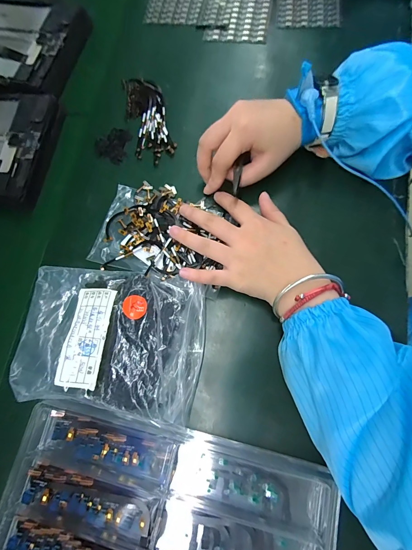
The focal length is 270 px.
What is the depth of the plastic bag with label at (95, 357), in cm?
26.4
